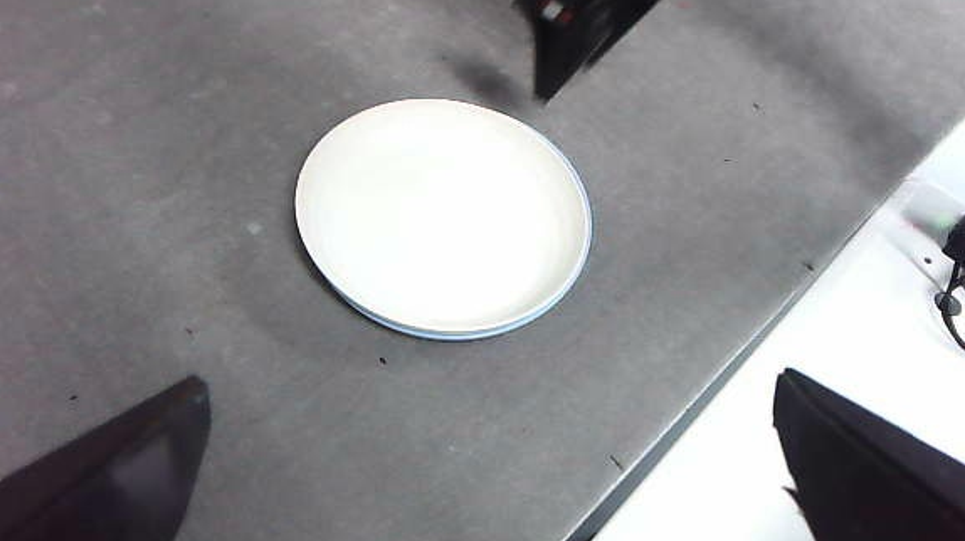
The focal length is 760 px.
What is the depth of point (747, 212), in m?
0.595
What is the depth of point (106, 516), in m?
0.095
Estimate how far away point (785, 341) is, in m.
0.534
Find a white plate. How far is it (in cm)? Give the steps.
Pixel: (444, 215)
Edge pixels: (296, 220), (590, 220)
Apparent size = 590 - 296 = 294 px
Actual size ≈ 21.0 cm
Distance from the camera = focal length · actual size / apparent size = 760 · 21.0 / 294 = 54.3 cm
